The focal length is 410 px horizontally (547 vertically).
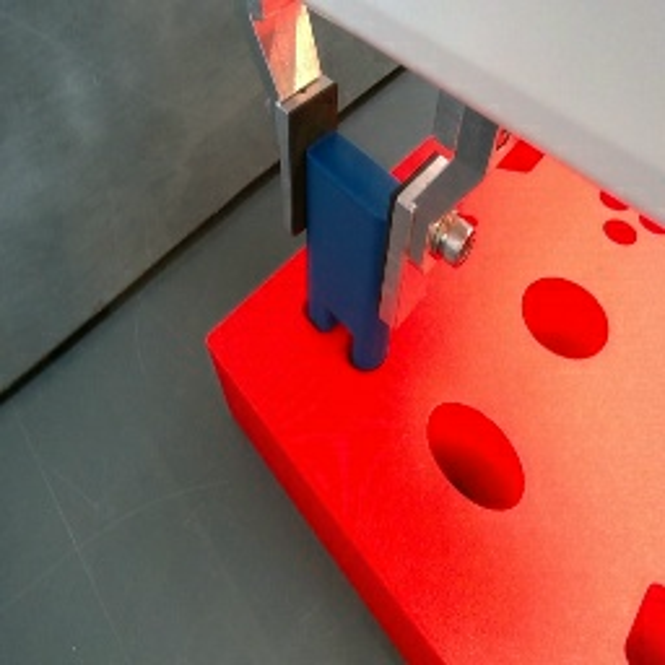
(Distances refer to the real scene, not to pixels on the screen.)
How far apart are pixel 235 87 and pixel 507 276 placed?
0.224 meters

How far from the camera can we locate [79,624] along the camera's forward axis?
182 mm

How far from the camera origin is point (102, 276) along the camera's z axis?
0.865ft

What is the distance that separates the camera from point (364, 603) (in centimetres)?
17.5

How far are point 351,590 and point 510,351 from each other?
0.345 ft

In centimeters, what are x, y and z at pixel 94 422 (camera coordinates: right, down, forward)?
(-13.2, 3.7, 23.2)

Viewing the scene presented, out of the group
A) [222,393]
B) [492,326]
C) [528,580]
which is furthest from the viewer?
[222,393]

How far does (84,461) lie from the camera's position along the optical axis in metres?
0.221

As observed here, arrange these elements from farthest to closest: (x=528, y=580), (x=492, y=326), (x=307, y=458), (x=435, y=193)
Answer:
(x=492, y=326) > (x=307, y=458) > (x=528, y=580) > (x=435, y=193)

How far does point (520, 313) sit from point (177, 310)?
0.671 feet

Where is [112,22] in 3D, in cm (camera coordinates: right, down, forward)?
(-13.8, -15.3, 26.2)

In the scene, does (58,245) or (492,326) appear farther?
(58,245)

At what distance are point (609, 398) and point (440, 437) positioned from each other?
6.7cm

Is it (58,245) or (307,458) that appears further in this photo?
(58,245)

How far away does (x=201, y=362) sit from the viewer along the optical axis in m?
0.247

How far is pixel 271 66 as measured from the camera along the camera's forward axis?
126mm

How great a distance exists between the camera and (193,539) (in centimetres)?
19.7

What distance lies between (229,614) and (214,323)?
13.1cm

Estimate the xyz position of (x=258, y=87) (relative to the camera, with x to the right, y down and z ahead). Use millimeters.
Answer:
(-51, -144, 313)

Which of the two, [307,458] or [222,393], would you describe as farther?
[222,393]

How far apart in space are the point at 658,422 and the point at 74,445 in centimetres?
27.9

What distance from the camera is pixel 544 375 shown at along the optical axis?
0.551 feet

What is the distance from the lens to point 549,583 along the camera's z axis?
0.131 metres
